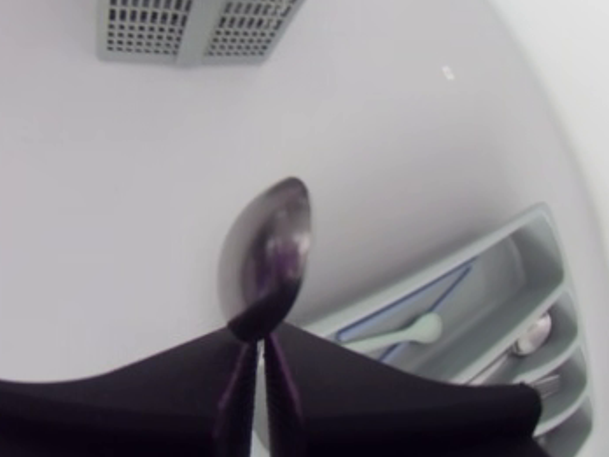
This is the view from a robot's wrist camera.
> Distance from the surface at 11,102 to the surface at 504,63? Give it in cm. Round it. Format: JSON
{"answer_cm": 63}
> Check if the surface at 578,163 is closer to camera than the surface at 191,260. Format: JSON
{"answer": false}
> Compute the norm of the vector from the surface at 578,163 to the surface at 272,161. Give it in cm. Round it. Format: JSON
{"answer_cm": 57}
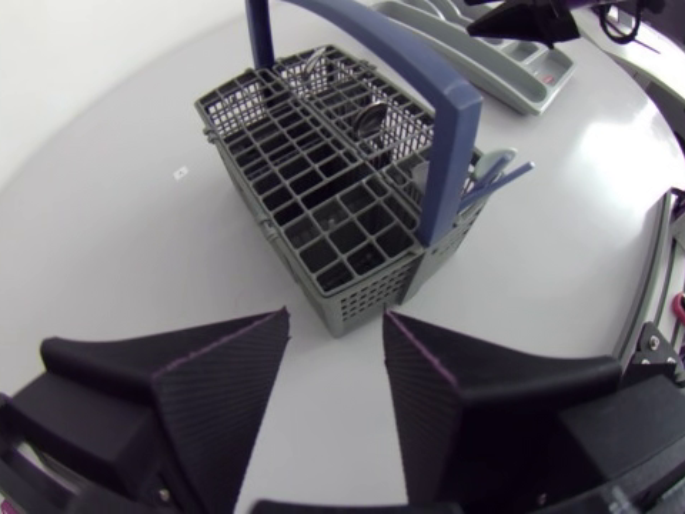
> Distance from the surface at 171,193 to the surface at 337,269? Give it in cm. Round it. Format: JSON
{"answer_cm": 28}
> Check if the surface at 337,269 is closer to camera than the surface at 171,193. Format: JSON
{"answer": true}
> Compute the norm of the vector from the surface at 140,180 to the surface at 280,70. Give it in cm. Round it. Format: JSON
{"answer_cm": 25}
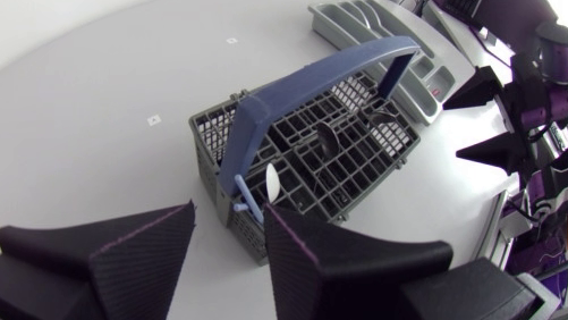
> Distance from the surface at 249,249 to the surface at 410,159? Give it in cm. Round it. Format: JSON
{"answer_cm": 32}
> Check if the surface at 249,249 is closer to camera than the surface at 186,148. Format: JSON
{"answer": true}
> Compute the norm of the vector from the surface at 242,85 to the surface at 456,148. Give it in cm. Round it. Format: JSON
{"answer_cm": 47}
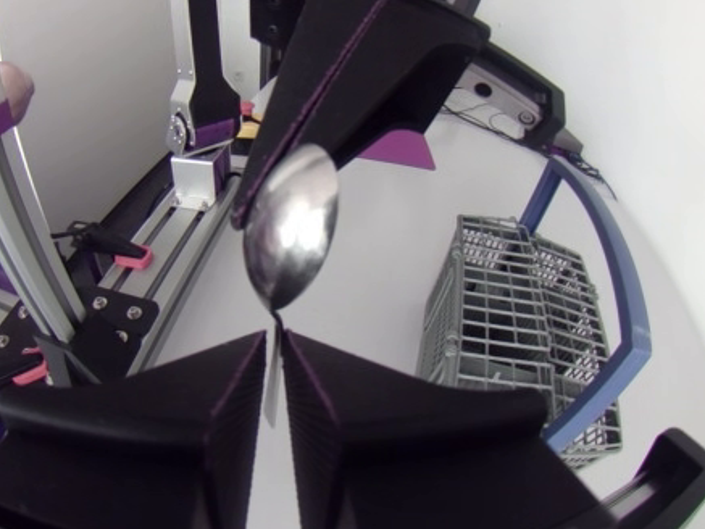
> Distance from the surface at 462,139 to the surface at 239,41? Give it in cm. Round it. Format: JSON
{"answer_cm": 217}
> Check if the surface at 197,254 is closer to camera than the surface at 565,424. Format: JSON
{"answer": false}
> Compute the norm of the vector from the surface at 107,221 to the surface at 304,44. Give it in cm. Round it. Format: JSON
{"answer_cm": 178}
